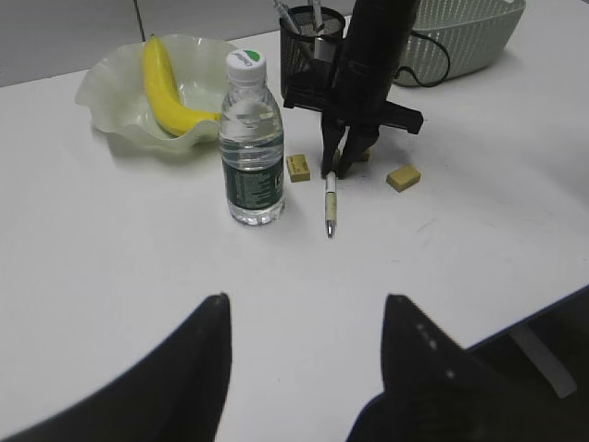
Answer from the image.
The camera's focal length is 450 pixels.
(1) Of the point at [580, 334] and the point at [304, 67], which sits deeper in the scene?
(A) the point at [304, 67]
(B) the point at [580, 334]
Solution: B
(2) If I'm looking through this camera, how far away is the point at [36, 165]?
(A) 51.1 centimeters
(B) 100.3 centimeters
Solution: A
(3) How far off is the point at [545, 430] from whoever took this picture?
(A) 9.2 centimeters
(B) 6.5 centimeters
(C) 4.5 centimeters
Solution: B
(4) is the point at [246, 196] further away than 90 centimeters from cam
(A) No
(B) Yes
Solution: A
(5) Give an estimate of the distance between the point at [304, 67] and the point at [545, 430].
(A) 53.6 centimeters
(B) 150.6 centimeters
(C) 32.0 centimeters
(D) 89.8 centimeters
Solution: A
